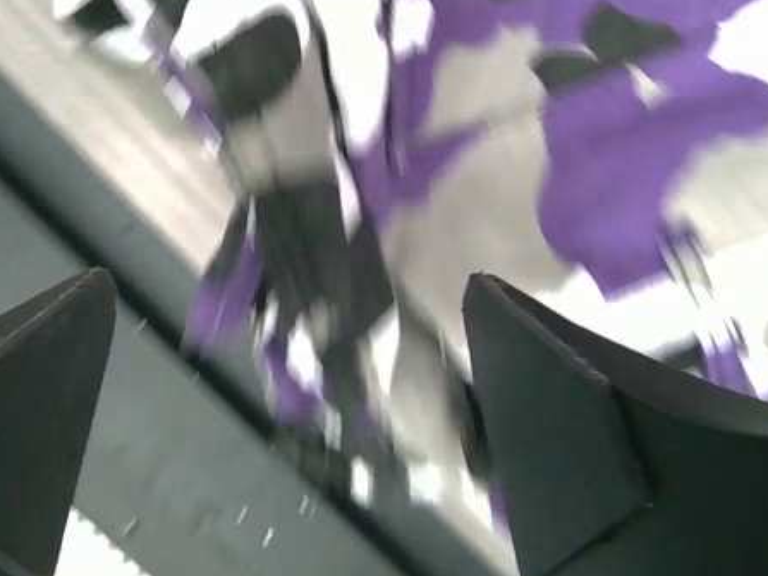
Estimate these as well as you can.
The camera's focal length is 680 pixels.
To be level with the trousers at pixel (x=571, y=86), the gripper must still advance 8 cm.
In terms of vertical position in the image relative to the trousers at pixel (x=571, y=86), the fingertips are further down.
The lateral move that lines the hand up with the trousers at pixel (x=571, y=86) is 9 cm right.
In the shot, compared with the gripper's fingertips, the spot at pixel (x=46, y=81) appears higher.
